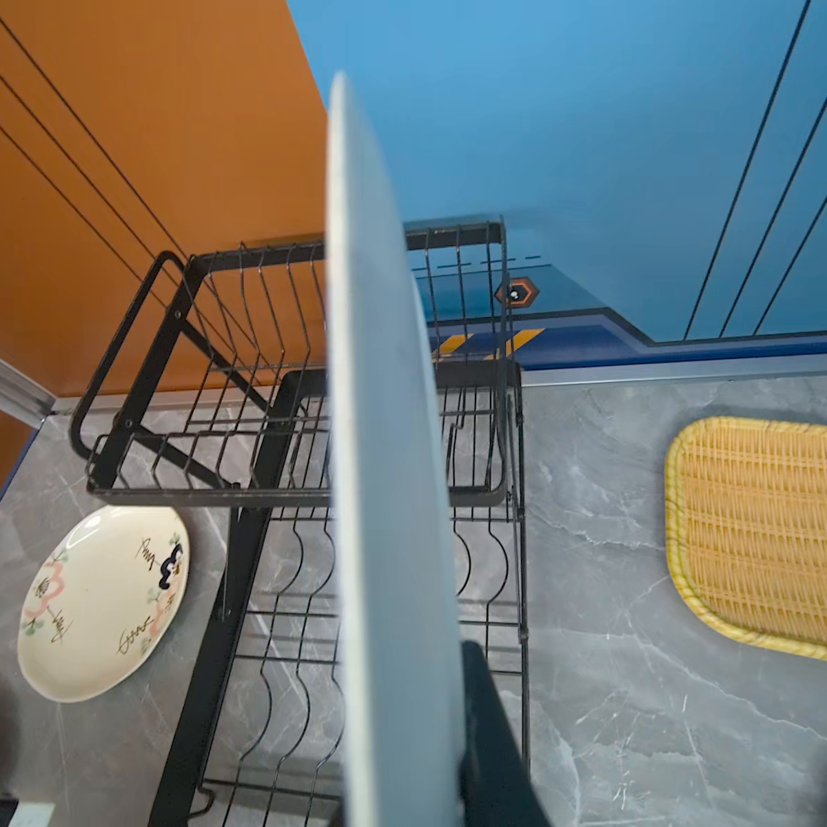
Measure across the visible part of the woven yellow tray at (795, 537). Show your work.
Actual span ≈ 20.4 cm
Edges: (795, 654), (817, 425)
Apparent span = sqrt((817 - 795)^2 + (654 - 425)^2) = 230 px
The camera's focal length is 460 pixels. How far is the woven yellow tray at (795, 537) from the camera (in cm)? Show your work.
Depth = focal length * actual span / apparent span = 460 * 20.4 / 230 = 40.8 cm
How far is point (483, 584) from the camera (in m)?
0.46
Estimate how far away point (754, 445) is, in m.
0.46
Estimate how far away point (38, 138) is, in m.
0.39
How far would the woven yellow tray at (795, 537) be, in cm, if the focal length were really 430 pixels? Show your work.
Depth = focal length * actual span / apparent span = 430 * 20.4 / 230 = 38.1 cm
